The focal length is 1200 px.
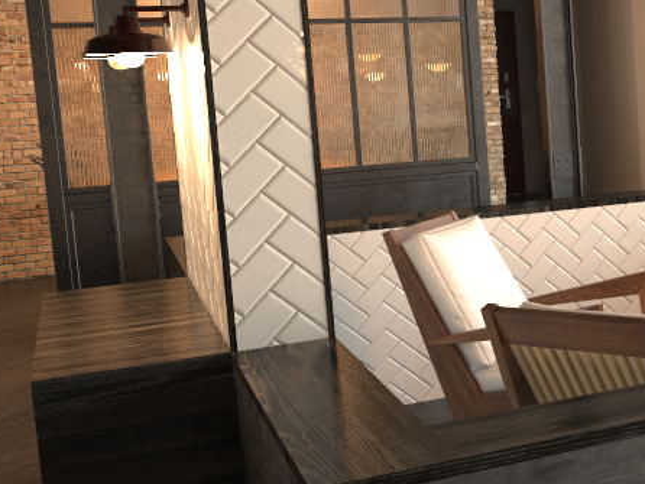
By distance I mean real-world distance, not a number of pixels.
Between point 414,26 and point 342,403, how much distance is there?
16.4ft

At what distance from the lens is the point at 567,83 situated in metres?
6.49

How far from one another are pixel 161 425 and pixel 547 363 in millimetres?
893

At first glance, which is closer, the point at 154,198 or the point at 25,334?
the point at 154,198

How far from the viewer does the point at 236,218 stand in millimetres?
3269

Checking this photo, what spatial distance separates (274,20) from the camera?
3.22 meters

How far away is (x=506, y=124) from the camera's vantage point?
45.9 feet

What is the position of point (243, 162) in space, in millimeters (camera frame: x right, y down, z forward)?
(-174, -193, 3256)

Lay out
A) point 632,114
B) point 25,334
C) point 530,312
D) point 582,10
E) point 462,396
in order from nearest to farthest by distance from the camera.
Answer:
point 530,312, point 462,396, point 25,334, point 632,114, point 582,10

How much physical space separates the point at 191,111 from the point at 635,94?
28.1 ft

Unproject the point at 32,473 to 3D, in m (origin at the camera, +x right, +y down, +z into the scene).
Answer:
(-1.00, 0.88, 5.56)

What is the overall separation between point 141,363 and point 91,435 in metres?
0.19

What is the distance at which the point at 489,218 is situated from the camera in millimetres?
5727

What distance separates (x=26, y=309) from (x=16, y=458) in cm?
376

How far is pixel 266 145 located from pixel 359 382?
0.72 metres

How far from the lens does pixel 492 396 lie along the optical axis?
457cm

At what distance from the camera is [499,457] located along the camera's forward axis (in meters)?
2.20

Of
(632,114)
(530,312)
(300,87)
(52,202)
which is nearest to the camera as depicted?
(530,312)

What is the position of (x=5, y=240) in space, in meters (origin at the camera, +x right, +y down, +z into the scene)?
(-2.16, -0.03, 10.90)

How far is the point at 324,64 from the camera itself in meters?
7.36

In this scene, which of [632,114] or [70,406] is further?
[632,114]

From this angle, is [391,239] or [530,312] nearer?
[530,312]

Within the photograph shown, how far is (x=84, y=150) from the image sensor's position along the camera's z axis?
7236mm
